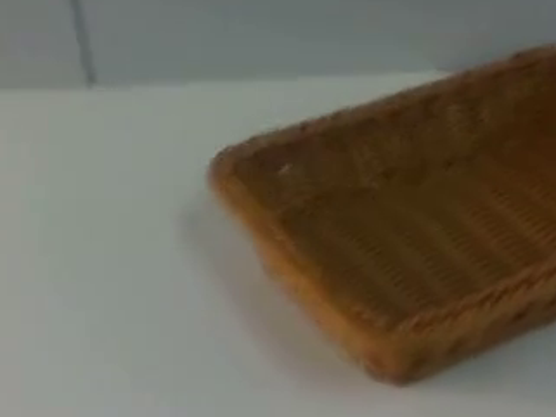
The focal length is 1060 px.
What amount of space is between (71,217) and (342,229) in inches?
7.02

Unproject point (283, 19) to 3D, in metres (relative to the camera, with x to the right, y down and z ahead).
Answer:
(0.004, -0.143, 0.805)

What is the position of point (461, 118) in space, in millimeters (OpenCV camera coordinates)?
(123, -61, 718)

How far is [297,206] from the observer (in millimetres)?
673

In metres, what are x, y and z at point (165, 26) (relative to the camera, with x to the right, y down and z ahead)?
(-0.085, -0.137, 0.799)

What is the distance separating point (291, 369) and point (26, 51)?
1.179ft

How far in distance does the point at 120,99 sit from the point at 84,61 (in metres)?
0.040

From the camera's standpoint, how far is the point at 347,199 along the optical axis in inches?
27.20

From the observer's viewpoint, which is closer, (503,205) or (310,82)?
(503,205)

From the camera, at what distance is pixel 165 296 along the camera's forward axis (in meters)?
0.634

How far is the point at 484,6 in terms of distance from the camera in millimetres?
817

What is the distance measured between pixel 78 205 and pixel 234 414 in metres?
0.215

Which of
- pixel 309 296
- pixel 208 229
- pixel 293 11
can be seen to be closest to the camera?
pixel 309 296

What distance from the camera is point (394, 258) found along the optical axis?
2.127ft

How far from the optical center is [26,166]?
2.435 feet

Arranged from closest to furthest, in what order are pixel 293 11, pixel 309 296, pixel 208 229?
1. pixel 309 296
2. pixel 208 229
3. pixel 293 11

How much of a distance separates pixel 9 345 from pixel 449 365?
24.7 cm

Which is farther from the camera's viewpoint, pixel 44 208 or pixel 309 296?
pixel 44 208

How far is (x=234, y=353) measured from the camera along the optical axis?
23.44 inches

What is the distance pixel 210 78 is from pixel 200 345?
0.293 meters

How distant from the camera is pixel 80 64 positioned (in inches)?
32.02

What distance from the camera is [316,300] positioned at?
1.822 feet

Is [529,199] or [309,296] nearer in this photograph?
[309,296]
